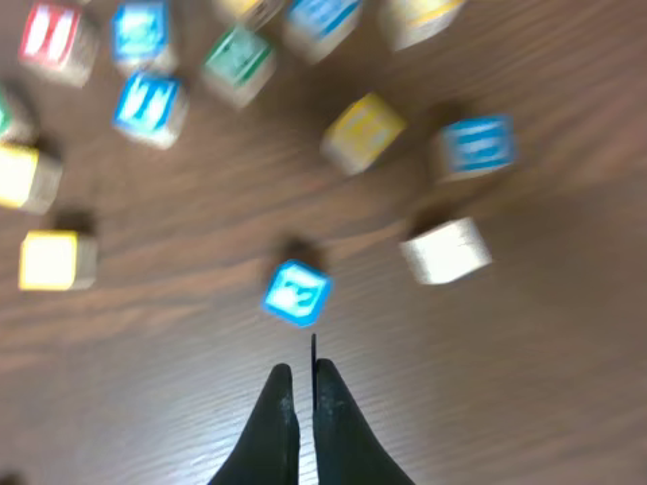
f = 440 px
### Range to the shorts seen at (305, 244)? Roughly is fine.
No shorts in view, so I can't say.

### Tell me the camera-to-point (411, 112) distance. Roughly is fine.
299 millimeters

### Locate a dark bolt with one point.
I can't tell, because I don't see any dark bolt.

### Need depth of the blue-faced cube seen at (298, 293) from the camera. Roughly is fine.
254 millimeters

